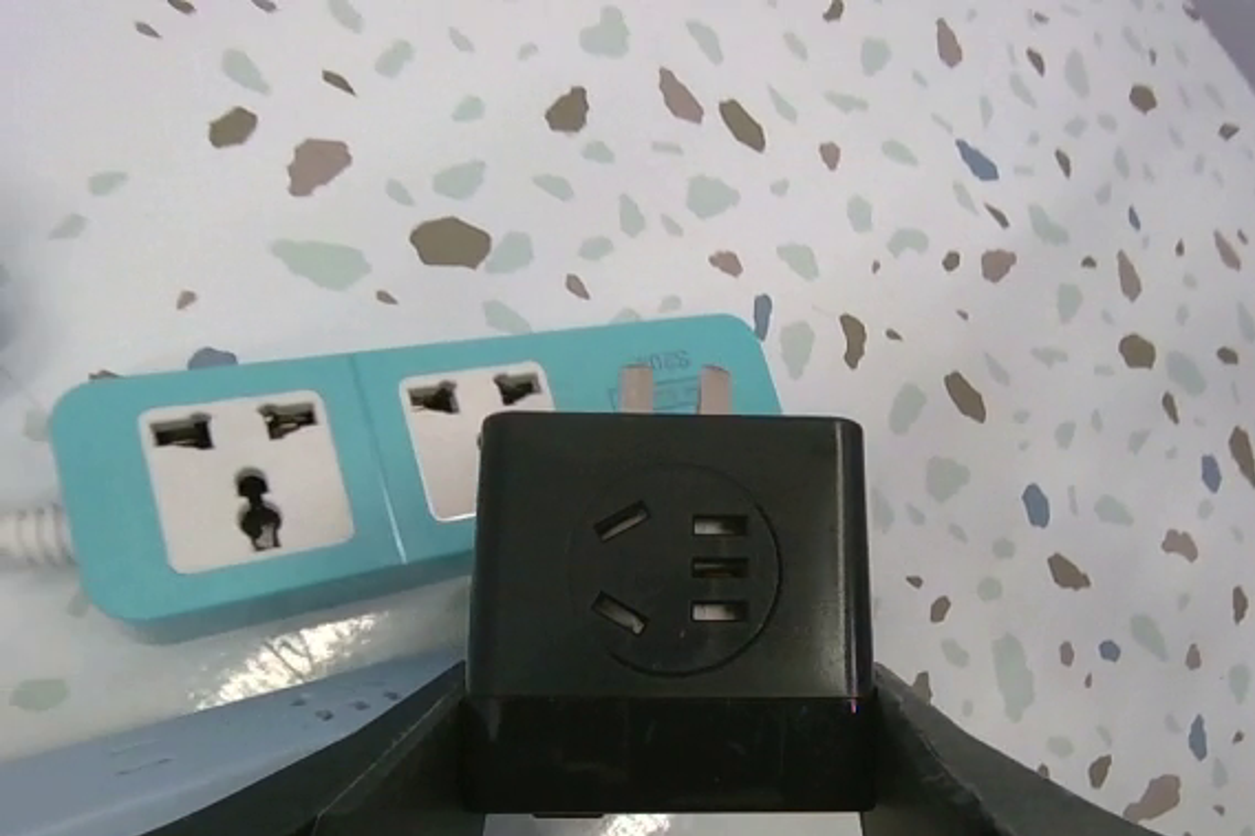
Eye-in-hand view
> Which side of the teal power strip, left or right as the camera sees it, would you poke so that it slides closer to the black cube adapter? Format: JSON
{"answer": "left"}
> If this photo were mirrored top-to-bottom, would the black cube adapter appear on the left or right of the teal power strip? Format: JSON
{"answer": "right"}
